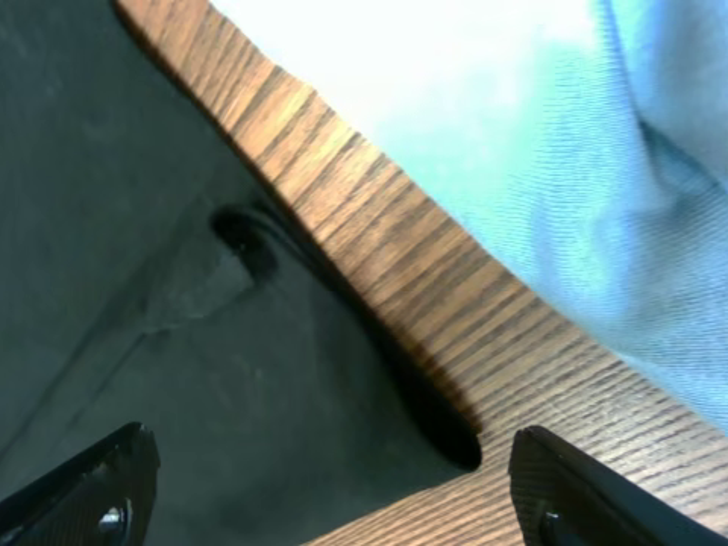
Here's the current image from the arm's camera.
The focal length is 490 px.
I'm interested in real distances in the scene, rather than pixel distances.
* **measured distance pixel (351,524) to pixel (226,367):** 7 cm
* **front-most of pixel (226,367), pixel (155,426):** Pixel (226,367)
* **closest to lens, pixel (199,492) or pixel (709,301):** Pixel (709,301)
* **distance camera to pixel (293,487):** 18 cm
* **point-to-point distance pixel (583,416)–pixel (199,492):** 16 cm
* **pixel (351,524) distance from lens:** 18 cm
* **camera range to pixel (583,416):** 13 cm
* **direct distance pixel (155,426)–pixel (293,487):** 7 cm
